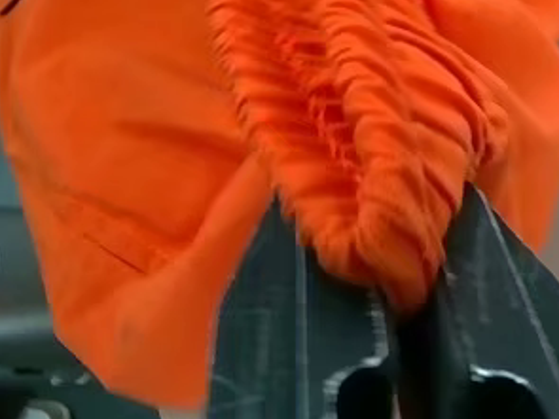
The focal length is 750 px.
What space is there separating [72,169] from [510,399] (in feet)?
0.540

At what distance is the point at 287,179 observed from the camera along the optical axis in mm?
70

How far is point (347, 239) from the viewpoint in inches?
2.61

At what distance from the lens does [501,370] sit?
0.200 ft

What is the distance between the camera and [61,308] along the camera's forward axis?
0.200 m

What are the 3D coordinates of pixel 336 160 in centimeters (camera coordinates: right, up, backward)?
(0.5, 0.5, -7.1)

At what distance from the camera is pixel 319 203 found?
0.068 meters

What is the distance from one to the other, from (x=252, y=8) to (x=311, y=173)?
23mm

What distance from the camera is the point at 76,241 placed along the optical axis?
20.2cm

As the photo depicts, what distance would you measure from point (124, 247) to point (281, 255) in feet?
0.433

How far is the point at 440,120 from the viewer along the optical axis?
3.03 inches

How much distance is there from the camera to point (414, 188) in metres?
0.068

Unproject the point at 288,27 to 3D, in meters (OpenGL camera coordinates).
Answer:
(0.001, 0.020, -0.080)

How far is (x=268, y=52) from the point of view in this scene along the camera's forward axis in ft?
0.255

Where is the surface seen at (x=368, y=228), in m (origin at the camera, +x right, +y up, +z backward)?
(0.008, -0.002, -0.065)

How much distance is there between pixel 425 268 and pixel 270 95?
0.075ft
